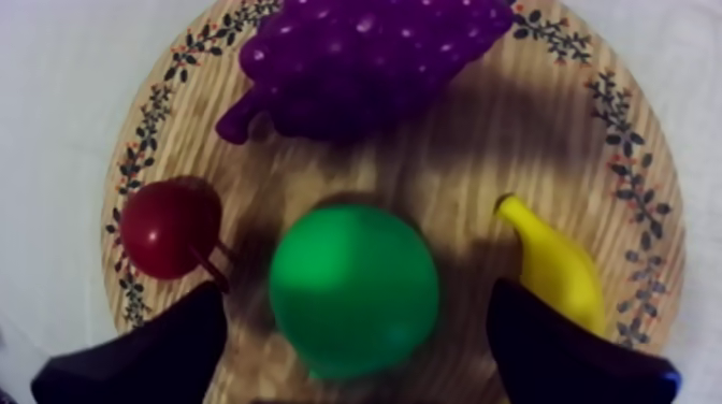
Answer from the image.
The 3D distance between the pear near (x=354, y=282) and the spot at pixel (x=415, y=66) comes to 0.079 m.
The spot at pixel (x=557, y=99) is at a depth of 0.167 m.
Measured point to point, the spot at pixel (x=89, y=321) and the spot at pixel (x=593, y=182) are 0.305 m apart.
The spot at pixel (x=415, y=66) sits 0.146 m from the camera.
